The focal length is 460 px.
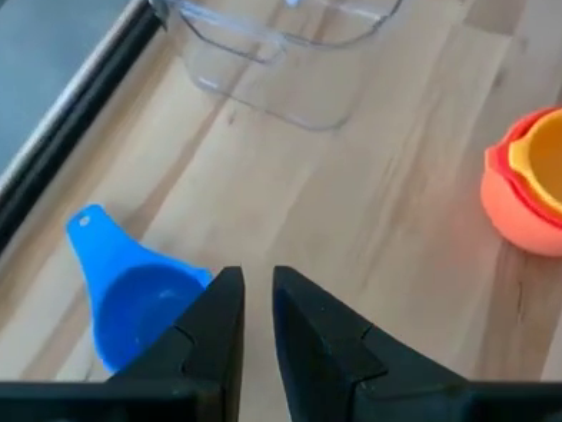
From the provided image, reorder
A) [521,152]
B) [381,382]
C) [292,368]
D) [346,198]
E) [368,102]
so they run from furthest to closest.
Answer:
1. [368,102]
2. [346,198]
3. [521,152]
4. [292,368]
5. [381,382]

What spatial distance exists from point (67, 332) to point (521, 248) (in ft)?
1.024

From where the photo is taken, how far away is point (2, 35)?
1.520m

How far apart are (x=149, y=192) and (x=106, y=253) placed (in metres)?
0.077

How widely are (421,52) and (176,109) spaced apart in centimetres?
20.2

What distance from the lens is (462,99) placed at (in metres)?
0.368

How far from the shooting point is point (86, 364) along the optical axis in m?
0.302

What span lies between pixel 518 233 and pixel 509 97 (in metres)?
0.124

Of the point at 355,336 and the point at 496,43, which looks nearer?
the point at 355,336

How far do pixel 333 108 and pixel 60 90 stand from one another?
1315 millimetres

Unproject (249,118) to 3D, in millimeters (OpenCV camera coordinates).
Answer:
(-26, -74, 370)

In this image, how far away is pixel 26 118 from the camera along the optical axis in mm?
1375

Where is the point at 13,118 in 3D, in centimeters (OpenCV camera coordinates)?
(-85.4, -29.8, 138.0)

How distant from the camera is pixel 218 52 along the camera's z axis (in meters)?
0.321

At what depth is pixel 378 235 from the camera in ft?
1.085

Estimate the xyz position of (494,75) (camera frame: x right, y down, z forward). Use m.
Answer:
(0.161, -0.104, 0.375)

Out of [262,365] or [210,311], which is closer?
[210,311]

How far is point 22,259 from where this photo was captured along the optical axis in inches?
13.05

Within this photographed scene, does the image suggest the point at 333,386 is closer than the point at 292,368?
Yes

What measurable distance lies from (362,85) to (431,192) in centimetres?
10.2

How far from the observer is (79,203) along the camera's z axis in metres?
0.347

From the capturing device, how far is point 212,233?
1.099ft

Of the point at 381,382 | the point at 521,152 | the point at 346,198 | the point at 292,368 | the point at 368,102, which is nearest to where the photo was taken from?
the point at 381,382
